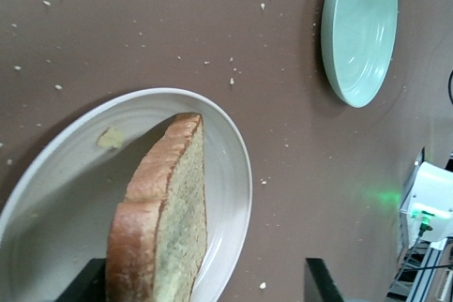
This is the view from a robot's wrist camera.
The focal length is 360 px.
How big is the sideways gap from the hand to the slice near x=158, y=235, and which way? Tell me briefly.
Best guess: 1.9 cm to the left.
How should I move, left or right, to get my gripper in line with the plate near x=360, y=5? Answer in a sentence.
I'd say right.
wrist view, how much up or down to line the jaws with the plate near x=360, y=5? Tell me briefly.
Approximately 19.9 cm up.
